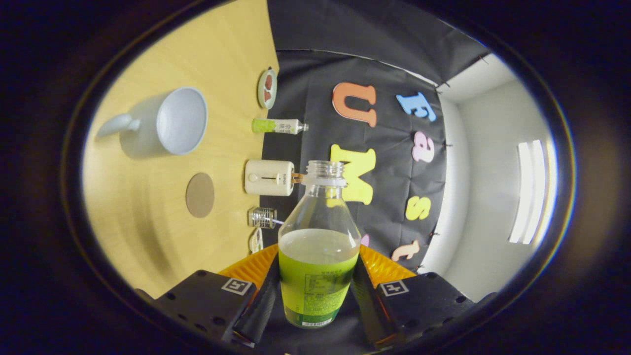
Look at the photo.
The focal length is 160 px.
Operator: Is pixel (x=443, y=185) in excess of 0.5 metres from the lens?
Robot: yes
